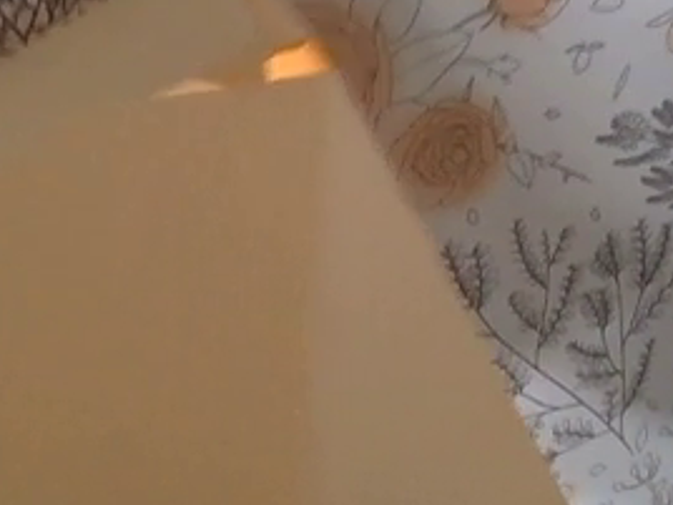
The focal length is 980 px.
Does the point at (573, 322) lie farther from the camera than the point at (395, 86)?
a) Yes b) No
a
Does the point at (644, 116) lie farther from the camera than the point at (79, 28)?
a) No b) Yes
b
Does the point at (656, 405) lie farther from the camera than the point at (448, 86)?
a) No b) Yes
b
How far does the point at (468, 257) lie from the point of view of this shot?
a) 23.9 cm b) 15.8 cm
a
